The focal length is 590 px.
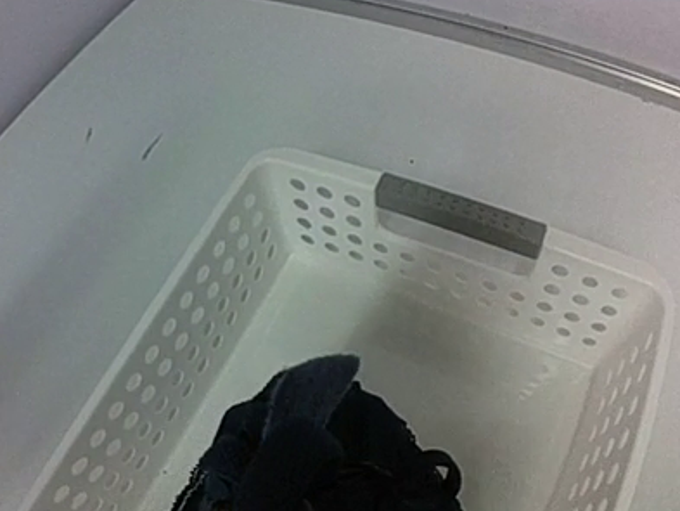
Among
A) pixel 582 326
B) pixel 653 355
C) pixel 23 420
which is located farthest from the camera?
pixel 23 420

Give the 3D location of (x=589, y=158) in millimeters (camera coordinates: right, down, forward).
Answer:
(168, -62, 372)

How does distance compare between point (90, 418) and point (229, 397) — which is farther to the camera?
point (229, 397)

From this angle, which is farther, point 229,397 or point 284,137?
point 284,137

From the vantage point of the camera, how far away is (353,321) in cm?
32.7

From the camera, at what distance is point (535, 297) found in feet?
0.915

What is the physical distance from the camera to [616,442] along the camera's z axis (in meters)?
0.220

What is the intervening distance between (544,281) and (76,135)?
360 mm

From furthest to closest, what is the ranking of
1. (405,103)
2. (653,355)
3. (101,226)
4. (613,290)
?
(405,103) > (101,226) > (613,290) > (653,355)

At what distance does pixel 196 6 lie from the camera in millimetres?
506

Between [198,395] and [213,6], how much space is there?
364 mm

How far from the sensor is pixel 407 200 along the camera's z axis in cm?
26.8

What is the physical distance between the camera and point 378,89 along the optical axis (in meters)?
0.422

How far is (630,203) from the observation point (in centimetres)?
35.0

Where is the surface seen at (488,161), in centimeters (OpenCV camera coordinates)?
(9.8, -6.0, 37.8)

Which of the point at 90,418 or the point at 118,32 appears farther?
the point at 118,32

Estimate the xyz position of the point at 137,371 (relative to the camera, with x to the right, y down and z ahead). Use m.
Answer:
(-0.087, 0.052, 0.246)

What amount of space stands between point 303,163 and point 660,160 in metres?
0.253

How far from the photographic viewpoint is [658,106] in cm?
39.0

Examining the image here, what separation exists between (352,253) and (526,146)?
151 millimetres

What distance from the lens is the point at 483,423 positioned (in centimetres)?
29.1

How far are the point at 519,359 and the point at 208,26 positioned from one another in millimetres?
376

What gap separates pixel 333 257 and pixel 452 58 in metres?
0.202
